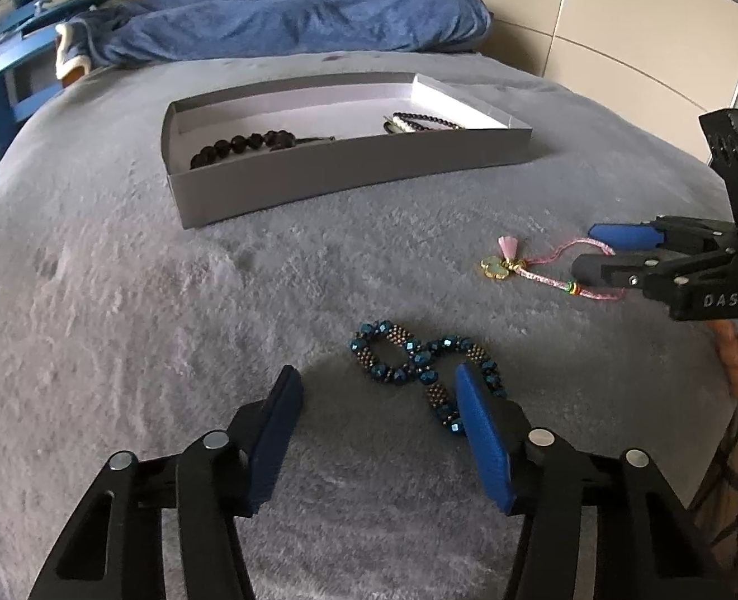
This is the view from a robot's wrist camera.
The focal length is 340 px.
Give me the direct distance from the blue duvet at pixel [302, 13] to the grey tray at pixel [358, 175].
Roughly 94 centimetres

Work out which of the blue duvet at pixel [302, 13] and the grey tray at pixel [358, 175] is closer to the camera.
The grey tray

i need the depth for the surface at [406, 202]
Roughly 21 centimetres

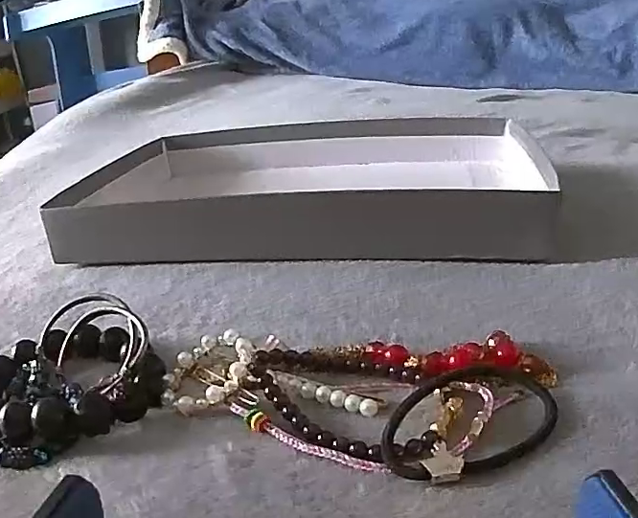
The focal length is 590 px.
Give me the direct distance from the surface at [178, 123] to the grey tray at pixel [303, 224].
Roughly 51 centimetres

Work out which of the surface at [490, 182] and the grey tray at pixel [303, 224] is closer to the camera.
The grey tray at pixel [303, 224]

i need the depth for the surface at [178, 123]
Roughly 75 centimetres

